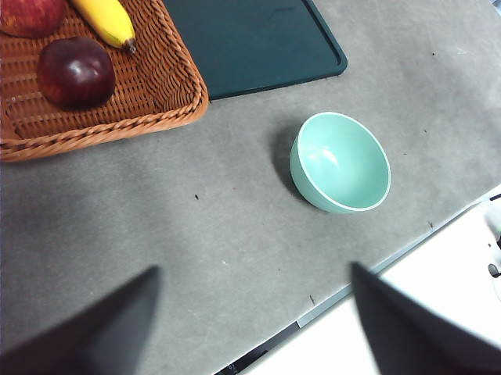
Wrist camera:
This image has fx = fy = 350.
width of the plum (centimeters)?
Answer: about 6.1cm
Can you tell how far the plum is from the camera (centimeters)?
Answer: about 28.7cm
